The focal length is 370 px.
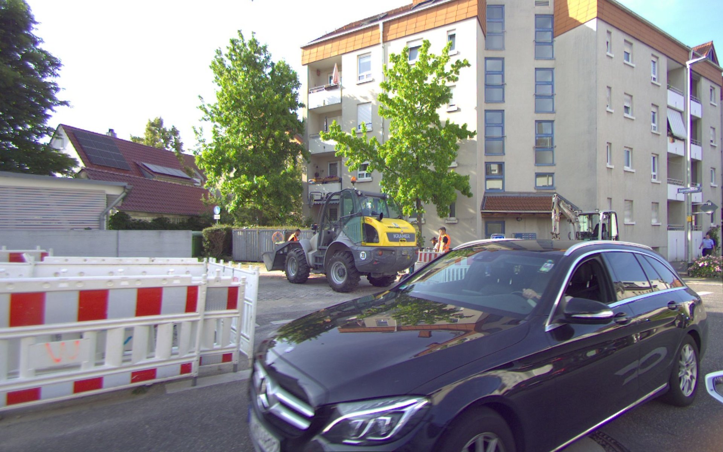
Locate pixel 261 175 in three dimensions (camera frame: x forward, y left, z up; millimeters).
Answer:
(18484, 5125, 2533)

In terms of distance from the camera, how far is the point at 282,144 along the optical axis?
21600mm

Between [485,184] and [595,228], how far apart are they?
27.6ft

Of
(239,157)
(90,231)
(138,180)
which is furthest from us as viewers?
(138,180)

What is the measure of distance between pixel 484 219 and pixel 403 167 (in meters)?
5.91

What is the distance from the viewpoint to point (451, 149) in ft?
56.6

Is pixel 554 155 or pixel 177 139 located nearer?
pixel 554 155

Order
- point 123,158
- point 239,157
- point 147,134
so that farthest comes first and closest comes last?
point 147,134
point 123,158
point 239,157

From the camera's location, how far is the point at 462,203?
1863 cm

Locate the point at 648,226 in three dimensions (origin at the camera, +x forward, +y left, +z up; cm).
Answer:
(2163, -1657, 15)

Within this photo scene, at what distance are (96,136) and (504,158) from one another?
2969 centimetres

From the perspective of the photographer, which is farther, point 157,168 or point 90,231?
point 157,168

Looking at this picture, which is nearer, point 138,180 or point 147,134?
point 138,180

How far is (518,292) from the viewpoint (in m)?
4.04

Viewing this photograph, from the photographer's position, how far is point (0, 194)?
775 centimetres

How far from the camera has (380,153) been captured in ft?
47.8

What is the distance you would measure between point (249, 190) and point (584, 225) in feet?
57.7

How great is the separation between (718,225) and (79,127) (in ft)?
165

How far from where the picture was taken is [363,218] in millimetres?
9316

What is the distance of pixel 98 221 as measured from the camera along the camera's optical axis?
8616 mm

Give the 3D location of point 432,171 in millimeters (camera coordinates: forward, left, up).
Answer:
(16514, -3029, 2461)

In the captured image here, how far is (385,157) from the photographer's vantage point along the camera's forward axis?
1427 centimetres

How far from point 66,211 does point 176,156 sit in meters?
30.5
